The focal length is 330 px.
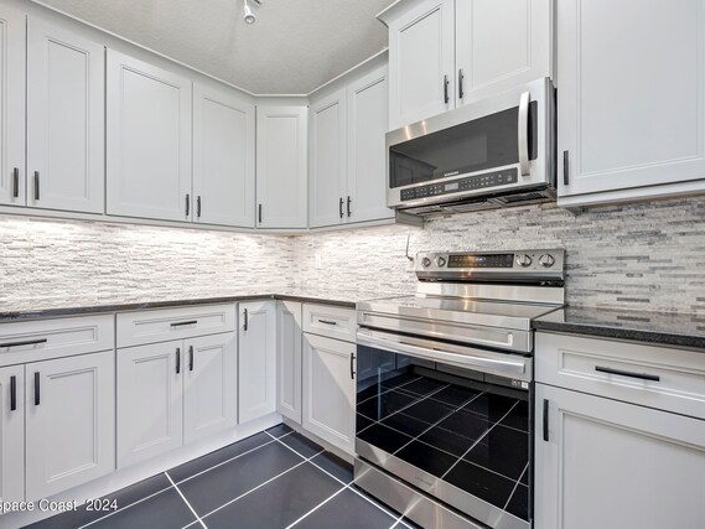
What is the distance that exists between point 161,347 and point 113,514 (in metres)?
0.81

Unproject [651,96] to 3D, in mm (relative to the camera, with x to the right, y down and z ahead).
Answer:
(1050, -595, 1224)

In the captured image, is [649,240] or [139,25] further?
[139,25]

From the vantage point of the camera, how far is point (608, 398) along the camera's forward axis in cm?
112

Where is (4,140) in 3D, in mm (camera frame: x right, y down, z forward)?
(-1751, -623, 1612)

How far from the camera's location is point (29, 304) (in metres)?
1.78

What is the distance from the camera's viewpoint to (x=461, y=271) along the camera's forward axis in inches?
77.4

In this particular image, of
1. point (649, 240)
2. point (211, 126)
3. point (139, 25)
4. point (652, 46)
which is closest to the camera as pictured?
point (652, 46)

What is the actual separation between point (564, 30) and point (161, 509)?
112 inches

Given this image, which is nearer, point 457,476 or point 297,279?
point 457,476

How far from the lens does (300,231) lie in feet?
8.83

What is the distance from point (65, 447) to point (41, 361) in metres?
0.45

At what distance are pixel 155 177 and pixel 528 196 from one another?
2.20 meters

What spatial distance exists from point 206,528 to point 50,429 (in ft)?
2.85

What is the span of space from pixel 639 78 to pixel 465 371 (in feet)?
4.10

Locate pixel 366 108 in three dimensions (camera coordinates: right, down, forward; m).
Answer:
(0.09, -1.05, 2.25)

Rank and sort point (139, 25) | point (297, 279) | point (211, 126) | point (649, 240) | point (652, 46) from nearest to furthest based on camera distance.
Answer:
point (652, 46) < point (649, 240) < point (139, 25) < point (211, 126) < point (297, 279)

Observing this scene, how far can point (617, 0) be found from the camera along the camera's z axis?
1.28 m

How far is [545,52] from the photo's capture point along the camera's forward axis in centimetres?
141

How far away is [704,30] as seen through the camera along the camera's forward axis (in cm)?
113

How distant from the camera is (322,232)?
2.76 m

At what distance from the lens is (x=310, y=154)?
2.66 meters

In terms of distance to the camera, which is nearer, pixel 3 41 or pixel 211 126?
pixel 3 41
